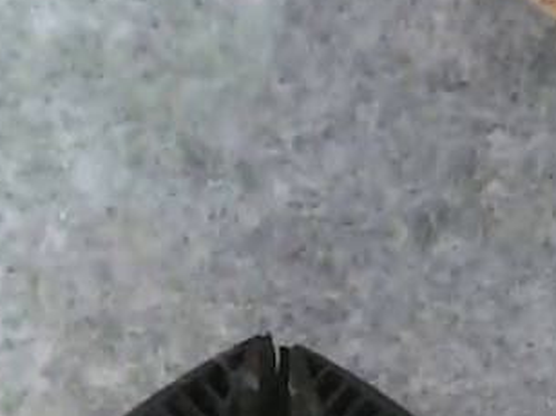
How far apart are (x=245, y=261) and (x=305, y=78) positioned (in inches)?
1.20

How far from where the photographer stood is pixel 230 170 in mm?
129

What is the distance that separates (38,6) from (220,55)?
2.7 centimetres

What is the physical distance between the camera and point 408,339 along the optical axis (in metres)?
0.134

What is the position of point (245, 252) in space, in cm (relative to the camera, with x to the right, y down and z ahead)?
(-0.5, 0.7, 13.1)

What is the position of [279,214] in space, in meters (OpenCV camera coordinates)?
(0.000, 0.001, 0.130)

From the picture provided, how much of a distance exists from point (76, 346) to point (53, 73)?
1.65 inches

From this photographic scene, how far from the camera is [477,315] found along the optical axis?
135mm

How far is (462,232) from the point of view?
0.438 ft

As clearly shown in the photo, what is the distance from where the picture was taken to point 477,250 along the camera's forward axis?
0.134 meters

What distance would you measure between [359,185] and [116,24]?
4.5 cm

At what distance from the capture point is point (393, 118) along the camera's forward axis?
0.131 metres

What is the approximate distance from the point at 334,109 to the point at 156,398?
2.05 inches

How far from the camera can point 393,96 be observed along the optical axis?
13.0 cm

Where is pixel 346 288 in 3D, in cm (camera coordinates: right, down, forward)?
(1.1, 1.3, 13.3)

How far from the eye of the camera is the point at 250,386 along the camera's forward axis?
115 millimetres

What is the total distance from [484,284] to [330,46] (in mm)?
47

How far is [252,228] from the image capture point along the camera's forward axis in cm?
13.0
